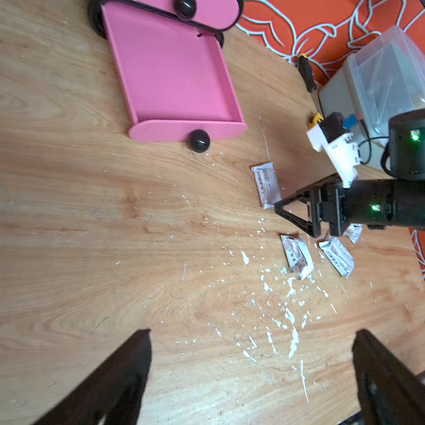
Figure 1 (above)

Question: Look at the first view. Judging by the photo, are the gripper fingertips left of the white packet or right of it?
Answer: Left.

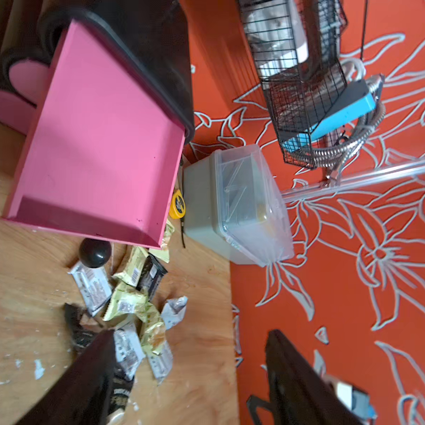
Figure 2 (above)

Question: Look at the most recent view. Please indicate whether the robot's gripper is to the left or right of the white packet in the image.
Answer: Right.

